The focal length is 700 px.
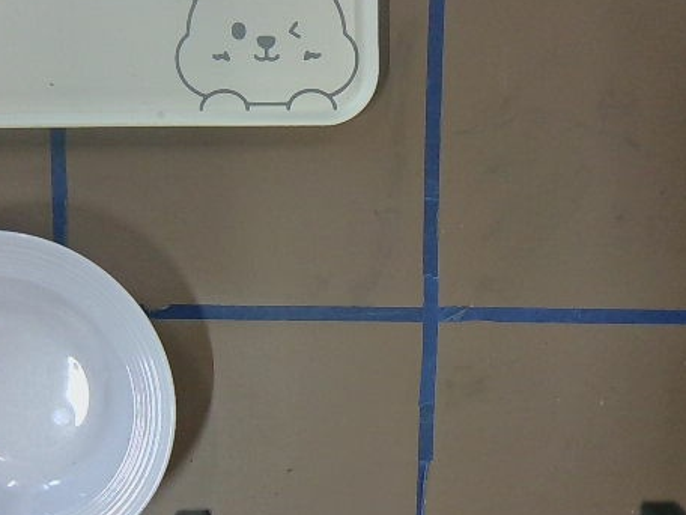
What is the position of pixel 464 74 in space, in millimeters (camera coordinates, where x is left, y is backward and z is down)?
(-78, -447, -118)

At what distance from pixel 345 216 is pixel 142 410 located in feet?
0.591

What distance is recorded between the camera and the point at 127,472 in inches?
17.97

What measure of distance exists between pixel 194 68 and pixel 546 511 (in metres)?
0.381

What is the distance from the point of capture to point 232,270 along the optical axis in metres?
0.467

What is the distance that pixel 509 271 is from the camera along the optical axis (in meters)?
0.460

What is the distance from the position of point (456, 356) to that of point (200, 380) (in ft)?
0.572

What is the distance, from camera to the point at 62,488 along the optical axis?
0.474 meters

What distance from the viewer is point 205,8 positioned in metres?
0.446

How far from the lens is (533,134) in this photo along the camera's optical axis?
1.476ft

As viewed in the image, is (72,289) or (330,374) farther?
(330,374)

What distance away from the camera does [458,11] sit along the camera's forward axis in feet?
1.453

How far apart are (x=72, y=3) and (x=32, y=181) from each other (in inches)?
4.59

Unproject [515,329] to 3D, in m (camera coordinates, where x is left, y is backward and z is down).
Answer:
(-0.116, -0.464, 0.048)

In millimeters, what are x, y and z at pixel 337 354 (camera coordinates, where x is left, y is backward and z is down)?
(3, -471, 66)

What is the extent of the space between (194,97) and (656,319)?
13.35 inches

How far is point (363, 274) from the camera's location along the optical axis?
464 mm

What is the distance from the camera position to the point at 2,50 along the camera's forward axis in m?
0.454

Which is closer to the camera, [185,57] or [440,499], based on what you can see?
[185,57]

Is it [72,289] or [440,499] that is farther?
[440,499]

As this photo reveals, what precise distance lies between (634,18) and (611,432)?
276 mm
